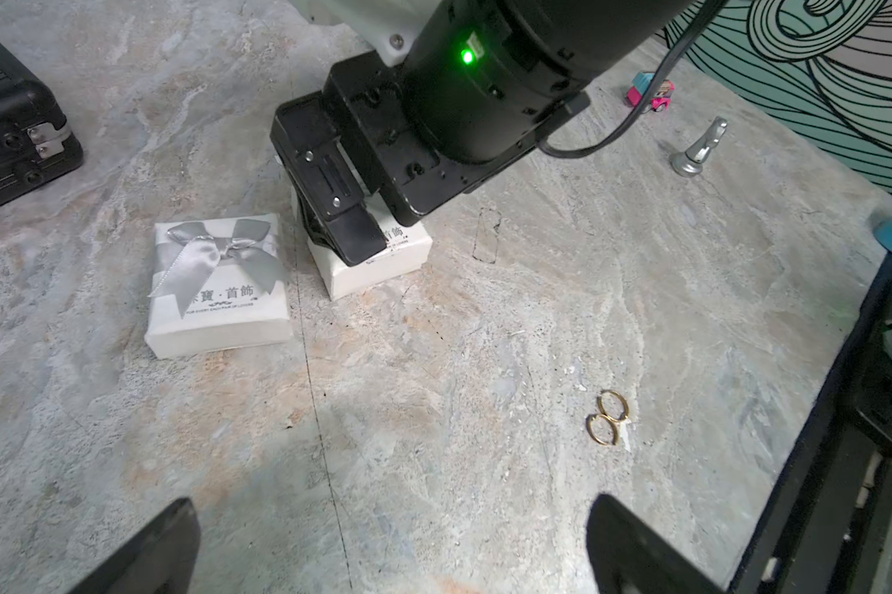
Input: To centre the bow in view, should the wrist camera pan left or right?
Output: left
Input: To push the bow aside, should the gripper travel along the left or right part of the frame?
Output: left
